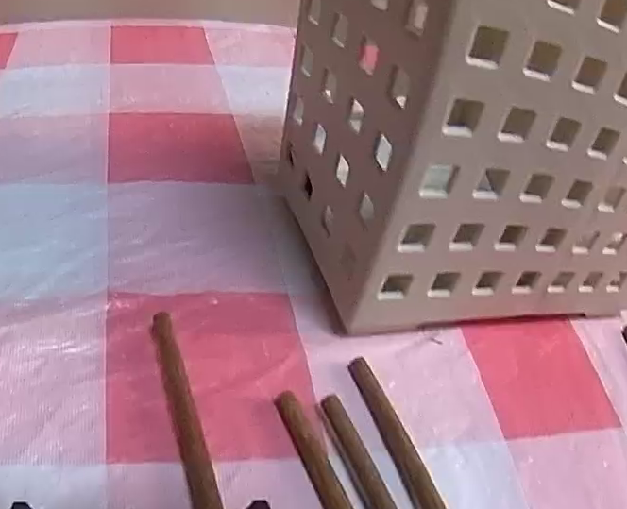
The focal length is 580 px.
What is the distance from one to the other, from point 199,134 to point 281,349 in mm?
119

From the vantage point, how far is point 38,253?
0.173 m

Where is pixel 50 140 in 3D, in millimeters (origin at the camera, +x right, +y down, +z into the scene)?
(-106, -51, 224)

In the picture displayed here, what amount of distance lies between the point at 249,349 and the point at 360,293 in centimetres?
3.5

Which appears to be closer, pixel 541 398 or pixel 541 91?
pixel 541 91

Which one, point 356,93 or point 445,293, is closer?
point 356,93

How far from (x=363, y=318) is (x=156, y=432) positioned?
68 mm

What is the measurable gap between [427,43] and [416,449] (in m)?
0.102

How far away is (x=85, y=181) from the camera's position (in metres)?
0.206

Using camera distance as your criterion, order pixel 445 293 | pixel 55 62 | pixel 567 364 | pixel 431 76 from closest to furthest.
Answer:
pixel 431 76, pixel 445 293, pixel 567 364, pixel 55 62

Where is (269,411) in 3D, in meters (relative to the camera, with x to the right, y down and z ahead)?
(-0.011, 0.041, 0.149)

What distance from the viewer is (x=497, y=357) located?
0.187m

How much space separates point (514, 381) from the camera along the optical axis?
0.181 m

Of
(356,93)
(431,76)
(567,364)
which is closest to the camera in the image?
(431,76)

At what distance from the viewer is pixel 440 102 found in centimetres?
12.4

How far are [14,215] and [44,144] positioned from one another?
49 millimetres

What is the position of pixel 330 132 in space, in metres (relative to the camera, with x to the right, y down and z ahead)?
(0.006, -0.036, 0.170)

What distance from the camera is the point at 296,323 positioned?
0.574 ft

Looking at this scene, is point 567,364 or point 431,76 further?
point 567,364

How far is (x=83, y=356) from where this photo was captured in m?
0.148

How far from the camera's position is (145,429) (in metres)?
0.136

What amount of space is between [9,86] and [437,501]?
0.862 feet

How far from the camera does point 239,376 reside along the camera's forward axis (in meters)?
0.156
